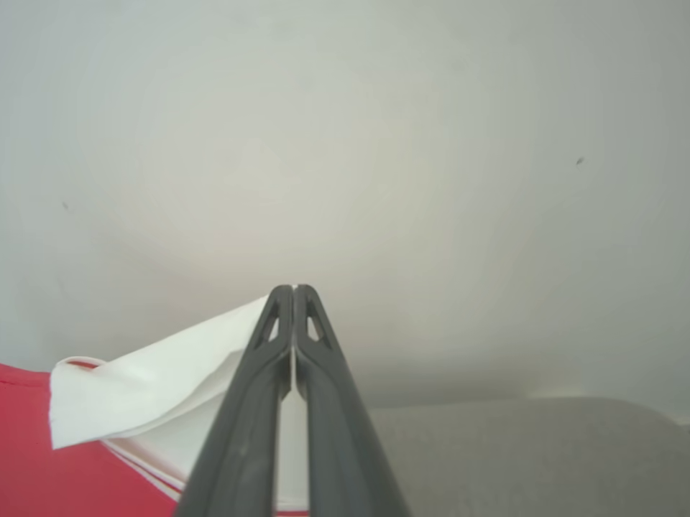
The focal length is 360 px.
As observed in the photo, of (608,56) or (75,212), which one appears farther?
(75,212)

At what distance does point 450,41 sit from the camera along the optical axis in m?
0.321

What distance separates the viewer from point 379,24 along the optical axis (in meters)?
0.314

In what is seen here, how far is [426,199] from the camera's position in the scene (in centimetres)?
39.3

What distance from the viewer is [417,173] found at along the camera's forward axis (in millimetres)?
380

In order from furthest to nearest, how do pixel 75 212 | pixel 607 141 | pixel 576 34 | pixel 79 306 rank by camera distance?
1. pixel 79 306
2. pixel 75 212
3. pixel 607 141
4. pixel 576 34

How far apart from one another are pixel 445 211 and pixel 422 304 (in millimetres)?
121

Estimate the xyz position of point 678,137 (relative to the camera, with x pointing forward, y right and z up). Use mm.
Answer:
(362, 320, 116)

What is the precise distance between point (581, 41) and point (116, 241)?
1.779ft

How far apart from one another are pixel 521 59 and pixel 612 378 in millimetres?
417

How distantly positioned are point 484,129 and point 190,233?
34.6 cm

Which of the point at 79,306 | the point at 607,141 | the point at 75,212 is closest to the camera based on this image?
the point at 607,141

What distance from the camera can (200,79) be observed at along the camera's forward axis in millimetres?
342

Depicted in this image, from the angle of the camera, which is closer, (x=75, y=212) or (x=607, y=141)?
(x=607, y=141)

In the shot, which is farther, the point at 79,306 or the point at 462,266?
the point at 79,306

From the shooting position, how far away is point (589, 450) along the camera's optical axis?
1.190ft

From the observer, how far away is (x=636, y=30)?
0.315m

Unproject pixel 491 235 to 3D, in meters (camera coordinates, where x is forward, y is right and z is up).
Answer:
(0.412, 0.160, 0.026)

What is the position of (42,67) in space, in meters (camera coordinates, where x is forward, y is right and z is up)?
(0.339, -0.328, 0.209)

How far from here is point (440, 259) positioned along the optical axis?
0.426m

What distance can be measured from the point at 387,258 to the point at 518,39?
0.791 feet

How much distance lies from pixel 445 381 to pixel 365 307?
0.162 metres

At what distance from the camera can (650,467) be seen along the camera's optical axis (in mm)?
349
